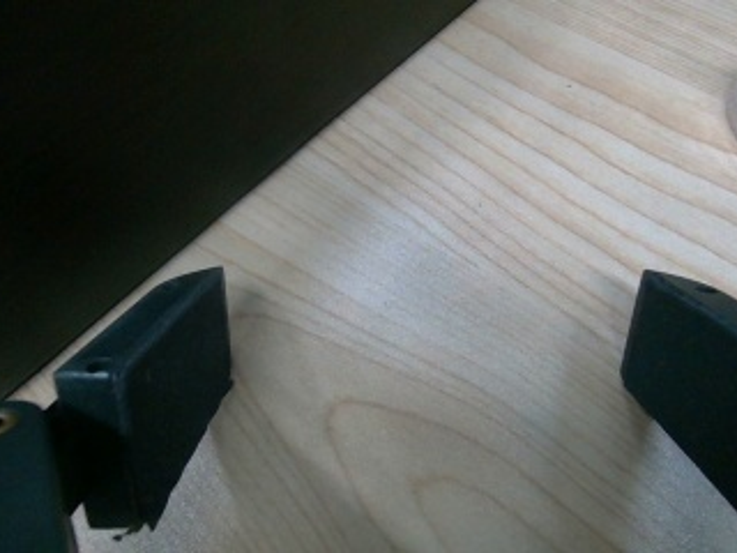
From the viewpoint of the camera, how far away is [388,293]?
109 millimetres

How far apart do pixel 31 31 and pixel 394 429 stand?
8.4cm

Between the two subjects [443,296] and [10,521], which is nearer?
[10,521]

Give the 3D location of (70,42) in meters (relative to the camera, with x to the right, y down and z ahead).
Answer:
(-0.041, -0.032, 0.069)

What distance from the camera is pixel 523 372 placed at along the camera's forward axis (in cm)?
10.1

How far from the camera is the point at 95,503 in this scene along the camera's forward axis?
61mm

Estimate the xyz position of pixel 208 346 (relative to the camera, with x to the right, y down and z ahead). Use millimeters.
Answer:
(-26, 11, 81)

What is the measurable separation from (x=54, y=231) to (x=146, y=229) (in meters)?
0.018

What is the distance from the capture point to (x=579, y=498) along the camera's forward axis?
3.52 inches

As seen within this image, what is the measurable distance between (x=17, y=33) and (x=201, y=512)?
79 mm

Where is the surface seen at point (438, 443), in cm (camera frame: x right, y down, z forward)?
(1.3, 3.2, 9.4)

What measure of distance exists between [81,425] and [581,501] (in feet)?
0.267

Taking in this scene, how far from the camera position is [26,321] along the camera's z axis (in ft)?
0.295

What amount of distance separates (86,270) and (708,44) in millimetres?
174

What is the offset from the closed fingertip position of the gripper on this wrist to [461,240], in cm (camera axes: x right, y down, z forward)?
(1.1, -1.5, 0.3)

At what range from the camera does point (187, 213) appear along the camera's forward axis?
0.107 metres

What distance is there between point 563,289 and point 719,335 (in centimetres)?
4.2

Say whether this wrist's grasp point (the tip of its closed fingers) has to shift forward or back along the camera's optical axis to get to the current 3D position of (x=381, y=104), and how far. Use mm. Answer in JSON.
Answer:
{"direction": "forward", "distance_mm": 23}

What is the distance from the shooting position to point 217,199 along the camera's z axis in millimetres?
113

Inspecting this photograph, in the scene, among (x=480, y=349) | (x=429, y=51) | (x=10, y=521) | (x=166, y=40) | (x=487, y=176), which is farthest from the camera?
(x=429, y=51)

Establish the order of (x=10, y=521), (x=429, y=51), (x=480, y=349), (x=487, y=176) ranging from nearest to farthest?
(x=10, y=521) < (x=480, y=349) < (x=487, y=176) < (x=429, y=51)

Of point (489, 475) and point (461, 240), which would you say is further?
point (461, 240)

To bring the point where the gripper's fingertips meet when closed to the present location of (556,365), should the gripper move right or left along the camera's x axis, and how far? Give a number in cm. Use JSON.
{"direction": "right", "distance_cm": 2.7}

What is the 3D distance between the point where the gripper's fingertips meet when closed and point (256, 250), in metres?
0.038

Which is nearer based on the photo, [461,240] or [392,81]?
[461,240]

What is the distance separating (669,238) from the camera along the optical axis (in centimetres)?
11.4

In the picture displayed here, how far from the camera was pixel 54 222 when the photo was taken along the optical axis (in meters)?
0.083
